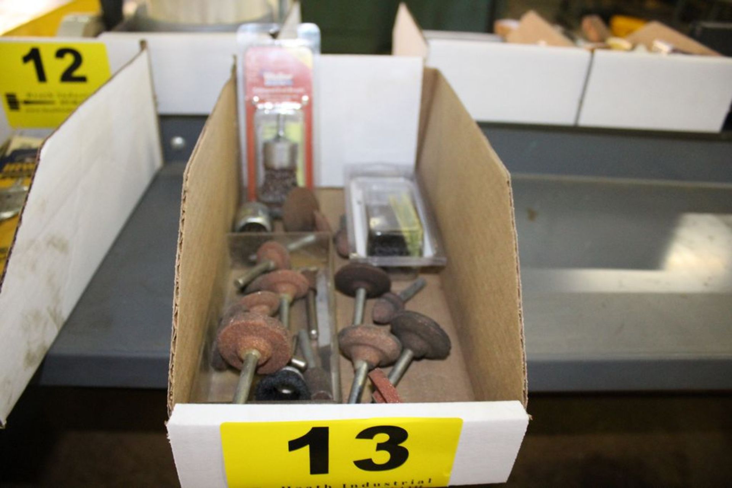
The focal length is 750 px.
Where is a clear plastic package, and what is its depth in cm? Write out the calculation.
Position in the image: (276, 108)
Opposite edges: (275, 212), (276, 25)
Size in pixels = sqrt((276 - 275)^2 + (212 - 25)^2) = 187 px
Real size: about 14.3 cm
Depth = focal length * real size / size in pixels = 750 * 14.3 / 187 = 57.4 cm
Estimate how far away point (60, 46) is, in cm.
54.2
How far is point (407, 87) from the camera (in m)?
0.583
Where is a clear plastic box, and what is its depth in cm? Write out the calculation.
Position in the image: (389, 218)
Opposite edges: (355, 165), (421, 266)
Size in pixels = sqrt((421 - 355)^2 + (266 - 165)^2) = 121 px
Real size: about 8.5 cm
Depth = focal length * real size / size in pixels = 750 * 8.5 / 121 = 52.7 cm
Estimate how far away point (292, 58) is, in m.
0.557
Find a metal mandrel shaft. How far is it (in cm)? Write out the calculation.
Position in the image: (246, 375)
Opposite edges: (238, 403), (254, 349)
Size in pixels = sqrt((254 - 238)^2 + (403 - 349)^2) = 56 px
Real size: about 3.0 cm
Depth = focal length * real size / size in pixels = 750 * 3.0 / 56 = 40.2 cm
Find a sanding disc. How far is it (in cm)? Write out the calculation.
Position in the image: (256, 340)
Opposite edges: (219, 332), (290, 349)
Size in pixels = sqrt((290 - 219)^2 + (349 - 332)^2) = 73 px
Real size: about 3.9 cm
Depth = focal length * real size / size in pixels = 750 * 3.9 / 73 = 40.1 cm
